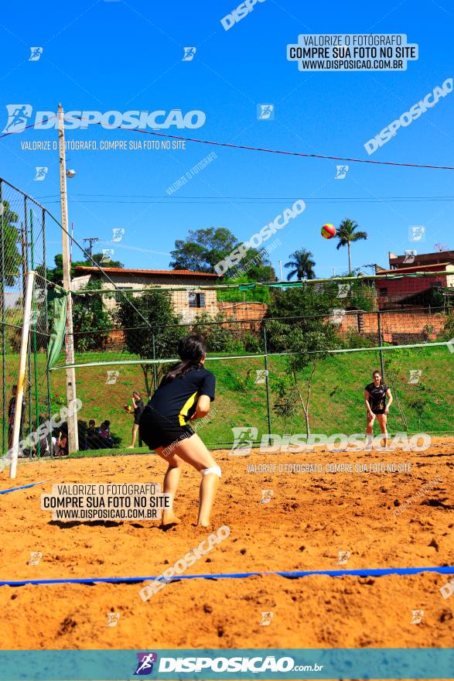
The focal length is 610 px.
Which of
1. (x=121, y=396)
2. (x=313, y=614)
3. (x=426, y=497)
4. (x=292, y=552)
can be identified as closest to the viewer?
(x=313, y=614)

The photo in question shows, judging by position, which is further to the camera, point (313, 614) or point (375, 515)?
point (375, 515)

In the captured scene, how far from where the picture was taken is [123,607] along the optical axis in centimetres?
351

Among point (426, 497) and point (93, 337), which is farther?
point (93, 337)

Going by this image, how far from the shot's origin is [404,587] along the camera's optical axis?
11.8ft

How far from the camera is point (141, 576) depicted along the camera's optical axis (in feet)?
13.3

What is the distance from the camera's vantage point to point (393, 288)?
110ft

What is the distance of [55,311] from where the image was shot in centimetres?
1526

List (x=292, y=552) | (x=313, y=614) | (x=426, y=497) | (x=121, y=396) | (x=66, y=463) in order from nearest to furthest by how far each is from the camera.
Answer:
(x=313, y=614) → (x=292, y=552) → (x=426, y=497) → (x=66, y=463) → (x=121, y=396)

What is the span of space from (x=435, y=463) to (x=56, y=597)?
7.08 metres

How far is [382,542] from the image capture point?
466cm

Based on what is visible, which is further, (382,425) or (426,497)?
(382,425)

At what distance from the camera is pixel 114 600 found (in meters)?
3.62

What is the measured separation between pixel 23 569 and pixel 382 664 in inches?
107

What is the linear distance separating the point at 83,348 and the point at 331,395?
27.8 feet

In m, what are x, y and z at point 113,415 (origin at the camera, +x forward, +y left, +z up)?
(21.78, 4.03, -2.65)

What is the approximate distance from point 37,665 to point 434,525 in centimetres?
344

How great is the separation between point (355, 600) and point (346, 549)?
1164 millimetres

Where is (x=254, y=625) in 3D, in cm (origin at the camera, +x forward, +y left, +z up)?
(319, -14, -148)

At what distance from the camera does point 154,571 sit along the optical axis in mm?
4184

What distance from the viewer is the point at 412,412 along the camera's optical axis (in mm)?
20047

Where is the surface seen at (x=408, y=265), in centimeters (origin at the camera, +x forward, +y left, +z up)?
(6912, -2047, 841)

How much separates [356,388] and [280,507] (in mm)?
16621
